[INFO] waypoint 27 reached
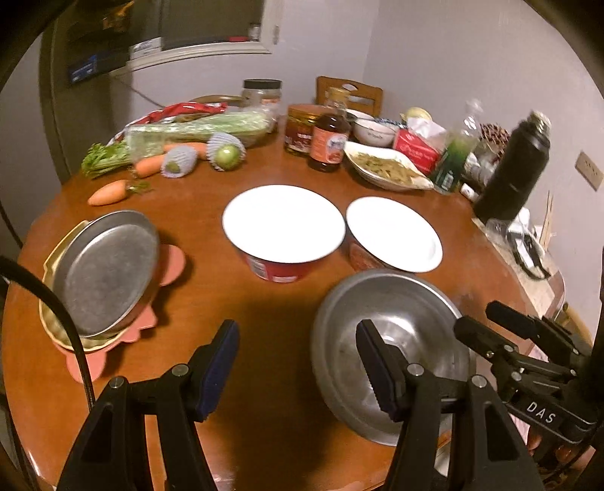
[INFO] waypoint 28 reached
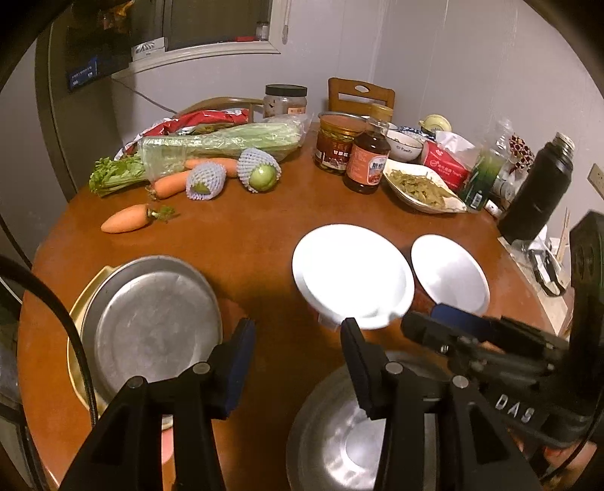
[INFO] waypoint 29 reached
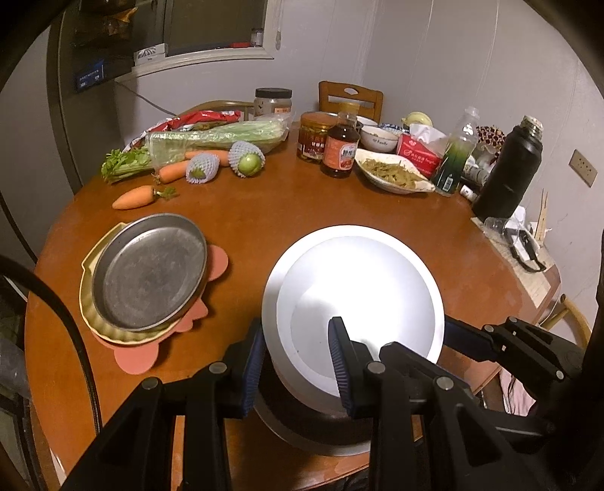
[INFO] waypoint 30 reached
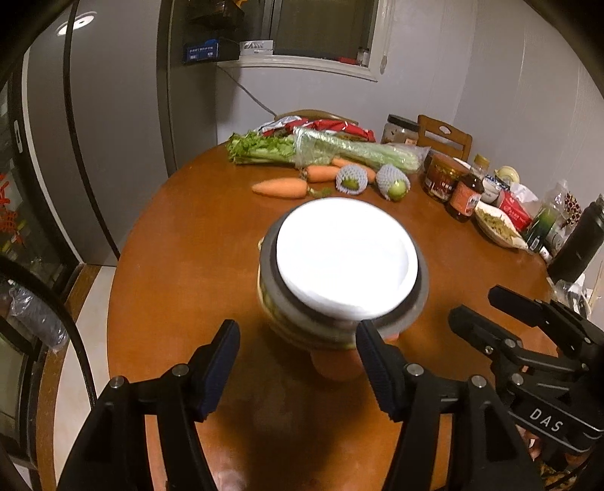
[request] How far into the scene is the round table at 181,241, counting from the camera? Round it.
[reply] The camera is 11 in from the round table at 181,241.
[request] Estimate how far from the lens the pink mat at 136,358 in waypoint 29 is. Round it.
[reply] Somewhere near 6 in.
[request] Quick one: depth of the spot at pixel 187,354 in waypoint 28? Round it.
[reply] Around 6 in.
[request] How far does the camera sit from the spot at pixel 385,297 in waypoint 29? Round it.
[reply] Somewhere near 6 in.
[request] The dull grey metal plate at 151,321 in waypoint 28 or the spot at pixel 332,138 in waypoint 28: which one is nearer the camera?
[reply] I'd say the dull grey metal plate at 151,321 in waypoint 28.
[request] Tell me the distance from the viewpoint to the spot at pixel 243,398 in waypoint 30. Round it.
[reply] It's 6 in away.
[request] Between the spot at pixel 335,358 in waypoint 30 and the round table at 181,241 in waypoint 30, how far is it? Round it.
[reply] 9 in or so.
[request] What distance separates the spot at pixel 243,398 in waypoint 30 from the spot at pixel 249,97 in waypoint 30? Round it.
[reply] Estimated: 55 in.
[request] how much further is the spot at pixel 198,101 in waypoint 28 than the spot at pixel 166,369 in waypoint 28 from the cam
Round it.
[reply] The gap is 31 in.
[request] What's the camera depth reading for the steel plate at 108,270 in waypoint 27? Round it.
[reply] About 7 in from the camera.
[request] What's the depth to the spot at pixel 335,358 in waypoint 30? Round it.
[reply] It's 7 in away.
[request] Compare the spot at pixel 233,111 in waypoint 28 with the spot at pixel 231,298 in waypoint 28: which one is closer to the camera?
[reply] Going with the spot at pixel 231,298 in waypoint 28.
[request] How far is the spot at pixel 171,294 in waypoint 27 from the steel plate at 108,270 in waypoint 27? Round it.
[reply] Just about 3 in.
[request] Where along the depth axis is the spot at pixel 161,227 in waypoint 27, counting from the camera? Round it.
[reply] 10 in.
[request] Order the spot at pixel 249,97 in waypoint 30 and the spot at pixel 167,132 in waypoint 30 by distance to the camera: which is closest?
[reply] It's the spot at pixel 167,132 in waypoint 30.
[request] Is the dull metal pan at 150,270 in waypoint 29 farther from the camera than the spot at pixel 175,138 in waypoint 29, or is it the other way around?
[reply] The farther one is the spot at pixel 175,138 in waypoint 29.
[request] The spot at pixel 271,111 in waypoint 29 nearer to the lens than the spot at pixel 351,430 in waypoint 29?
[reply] no
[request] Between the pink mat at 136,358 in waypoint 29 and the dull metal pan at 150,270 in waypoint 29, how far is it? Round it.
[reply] Straight line: 4 in.
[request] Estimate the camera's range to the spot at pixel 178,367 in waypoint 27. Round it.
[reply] The camera is 3 in from the spot at pixel 178,367 in waypoint 27.
